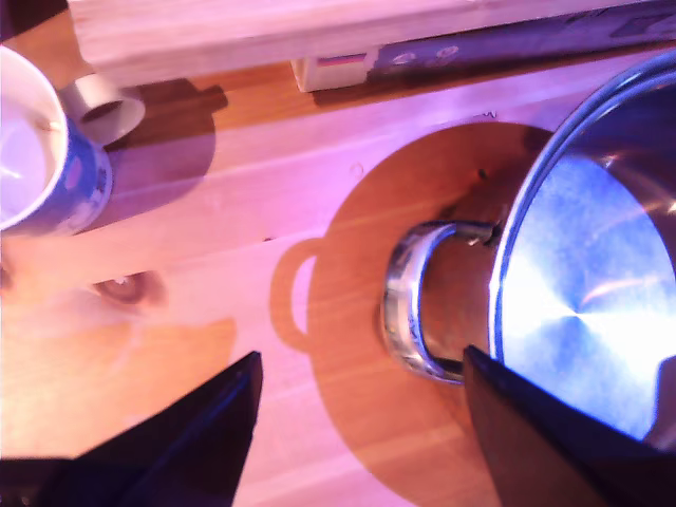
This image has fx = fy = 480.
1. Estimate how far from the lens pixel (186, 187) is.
28.0 centimeters
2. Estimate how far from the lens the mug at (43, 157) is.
26.0 centimeters
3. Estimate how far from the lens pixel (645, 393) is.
31.8 centimeters
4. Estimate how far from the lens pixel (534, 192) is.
18.2 centimeters
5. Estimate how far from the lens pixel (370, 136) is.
29.8 centimeters
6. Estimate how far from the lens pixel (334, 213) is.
29.3 centimeters
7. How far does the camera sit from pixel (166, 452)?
8.2 centimeters
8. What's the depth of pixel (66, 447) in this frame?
26.5 centimeters
